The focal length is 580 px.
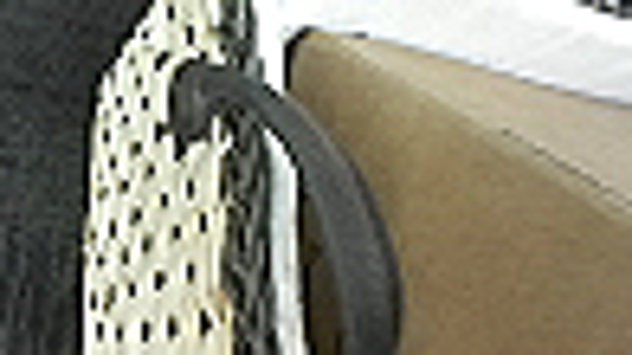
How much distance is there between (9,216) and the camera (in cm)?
45.5

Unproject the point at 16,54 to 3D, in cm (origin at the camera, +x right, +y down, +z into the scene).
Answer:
(-25.0, -10.2, 45.3)

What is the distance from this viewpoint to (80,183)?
48.5cm

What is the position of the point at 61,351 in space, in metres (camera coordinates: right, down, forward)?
(-0.220, 0.151, 0.483)

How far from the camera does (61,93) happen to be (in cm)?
47.5

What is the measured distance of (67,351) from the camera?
486 mm

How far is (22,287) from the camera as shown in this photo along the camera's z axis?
46.4 centimetres

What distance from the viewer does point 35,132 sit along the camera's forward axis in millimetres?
464

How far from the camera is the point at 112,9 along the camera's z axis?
0.498 m

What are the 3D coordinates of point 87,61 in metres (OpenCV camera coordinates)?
(-0.202, -0.103, 0.487)

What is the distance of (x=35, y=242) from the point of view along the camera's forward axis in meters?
0.467

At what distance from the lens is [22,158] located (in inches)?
18.09
